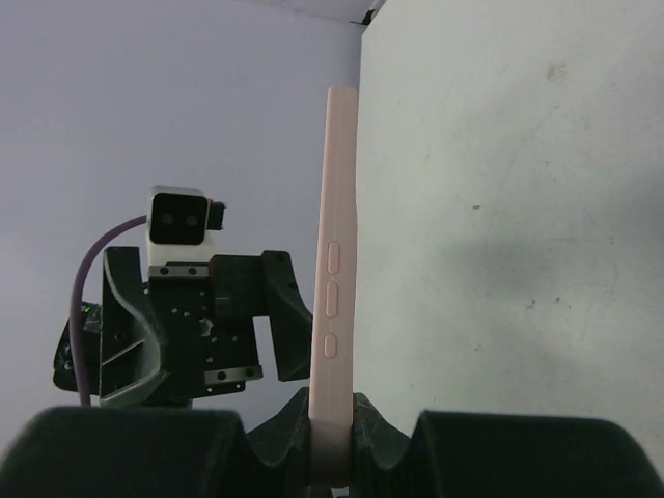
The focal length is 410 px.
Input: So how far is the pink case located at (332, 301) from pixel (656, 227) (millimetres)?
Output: about 193mm
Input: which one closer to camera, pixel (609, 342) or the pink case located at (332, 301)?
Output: the pink case located at (332, 301)
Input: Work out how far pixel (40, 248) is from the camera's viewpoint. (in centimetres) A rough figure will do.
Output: about 67cm
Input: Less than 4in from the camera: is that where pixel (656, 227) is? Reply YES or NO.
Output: NO
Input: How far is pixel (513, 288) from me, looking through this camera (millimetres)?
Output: about 313mm
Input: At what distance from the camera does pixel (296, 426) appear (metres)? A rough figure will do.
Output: about 0.10m
